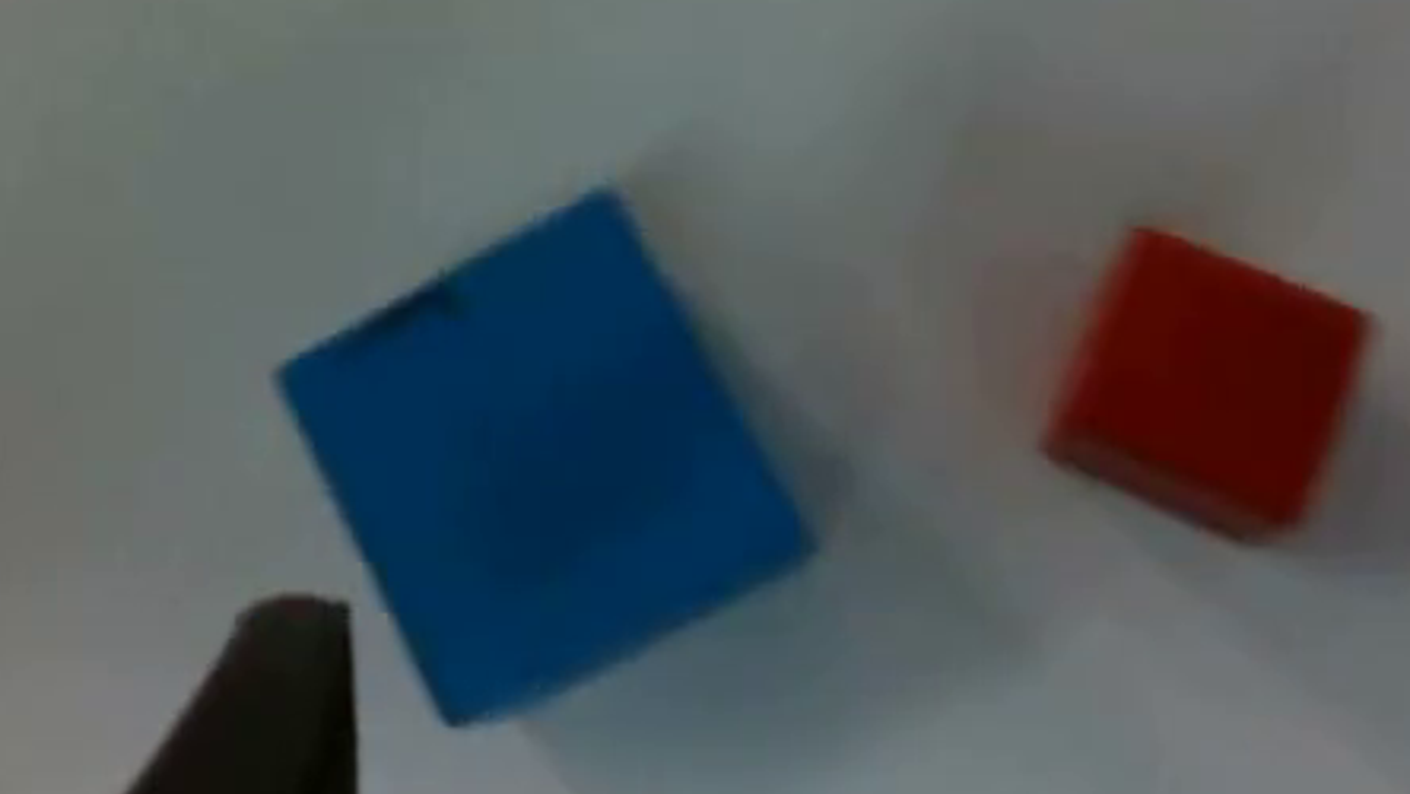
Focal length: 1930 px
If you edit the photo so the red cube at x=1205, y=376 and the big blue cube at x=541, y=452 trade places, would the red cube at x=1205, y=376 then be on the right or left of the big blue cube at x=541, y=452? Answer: left
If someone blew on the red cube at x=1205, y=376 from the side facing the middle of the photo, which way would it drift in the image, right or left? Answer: right
